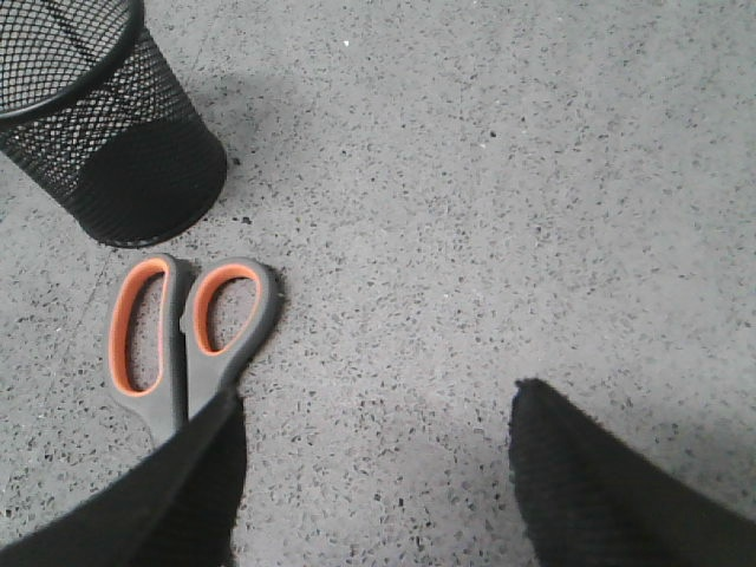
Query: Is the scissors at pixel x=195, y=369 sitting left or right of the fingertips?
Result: left
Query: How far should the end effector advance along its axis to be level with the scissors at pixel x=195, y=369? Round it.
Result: 4 in
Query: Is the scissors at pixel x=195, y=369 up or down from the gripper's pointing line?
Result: down
